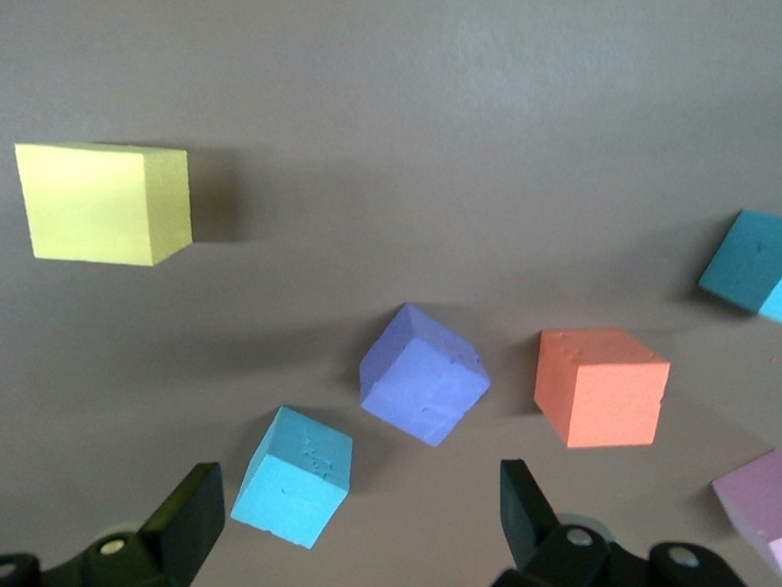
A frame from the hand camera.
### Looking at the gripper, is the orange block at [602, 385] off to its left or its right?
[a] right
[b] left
[a] right

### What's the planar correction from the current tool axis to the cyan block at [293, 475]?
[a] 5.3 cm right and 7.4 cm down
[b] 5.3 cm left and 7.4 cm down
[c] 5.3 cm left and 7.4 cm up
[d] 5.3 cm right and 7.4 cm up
[b] 5.3 cm left and 7.4 cm down

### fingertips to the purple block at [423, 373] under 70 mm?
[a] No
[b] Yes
[a] No

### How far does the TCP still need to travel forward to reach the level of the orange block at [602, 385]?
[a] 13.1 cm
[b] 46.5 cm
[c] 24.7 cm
[a] 13.1 cm

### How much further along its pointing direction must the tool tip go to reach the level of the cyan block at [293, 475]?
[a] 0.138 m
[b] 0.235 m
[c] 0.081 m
[a] 0.138 m

